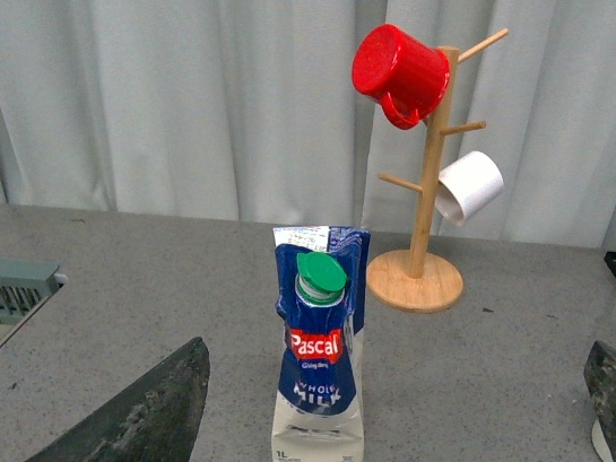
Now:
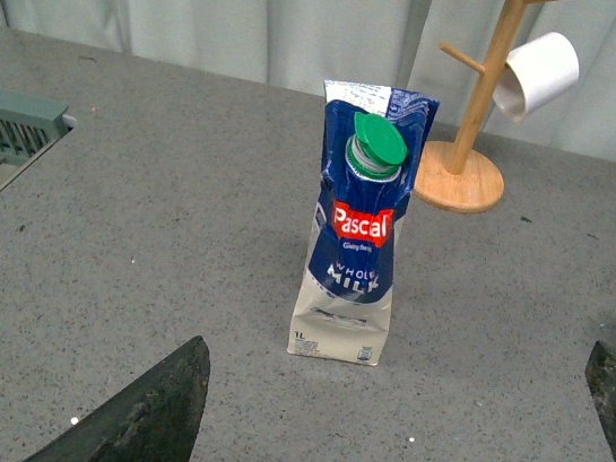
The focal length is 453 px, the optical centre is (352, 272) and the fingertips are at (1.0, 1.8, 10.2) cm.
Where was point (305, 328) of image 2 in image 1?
[285, 446]
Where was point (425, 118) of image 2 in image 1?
[359, 247]
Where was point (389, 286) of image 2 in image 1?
[353, 396]
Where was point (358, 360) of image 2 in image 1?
out of view
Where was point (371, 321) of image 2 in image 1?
[344, 431]
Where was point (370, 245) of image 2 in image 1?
[327, 362]
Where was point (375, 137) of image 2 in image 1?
[316, 271]
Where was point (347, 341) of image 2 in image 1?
[328, 454]
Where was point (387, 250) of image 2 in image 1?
[342, 364]
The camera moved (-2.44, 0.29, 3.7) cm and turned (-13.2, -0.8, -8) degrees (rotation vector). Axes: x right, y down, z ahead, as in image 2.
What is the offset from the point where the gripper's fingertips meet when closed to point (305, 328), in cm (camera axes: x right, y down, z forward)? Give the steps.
In image 1: (285, 446)
Lens distortion: small
Without the rotation = (285, 446) rotated by (13.2, 0.8, 8) degrees = (280, 325)
Parallax in x = 280 - 305 = -25 px
Pixels from centre = 280 - 352 = -72 px
Depth = (focal length · move right - pixels from centre · move ahead) / parallax = (453 · (-2.44) - (-72) · 3.7) / (-25) = (-1105.32 - (-266.4)) / (-25) = -838.92 / (-25) = 33.6 cm
Right of the camera = (x - centre x) · depth / focal length = (305 - 352) · 33.6 / 453 = -3.5 cm
Down from the camera = (y - centre y) · depth / focal length = (328 - 272) · 33.6 / 453 = 4.2 cm
Offset = (right, down, depth) - fingertips = (-3.5, 4.2, 33.6) - (1.0, 1.8, 10.2) = (-4.5, 2.4, 23.4) cm
Between the fingers? no
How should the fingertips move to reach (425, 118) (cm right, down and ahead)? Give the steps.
In image 1: (359, 247)
Lens distortion: small
Without the rotation = (359, 247) rotated by (13.2, 0.8, 8) degrees = (377, 141)
Parallax in x = 377 - 425 = -48 px
Pixels from centre = 377 - 352 = 25 px
Depth = (focal length · move right - pixels from centre · move ahead) / parallax = (453 · (-2.44) - 25 · 3.7) / (-48) = (-1105.32 - 92.5) / (-48) = -1197.82 / (-48) = 25.0 cm
Right of the camera = (x - centre x) · depth / focal length = (425 - 352) · 25.0 / 453 = 4.0 cm
Down from the camera = (y - centre y) · depth / focal length = (118 - 272) · 25.0 / 453 = -8.5 cm
Offset = (right, down, depth) - fingertips = (4.0, -8.5, 25.0) - (1.0, 1.8, 10.2) = (3.0, -10.3, 14.8) cm
Between the fingers? no
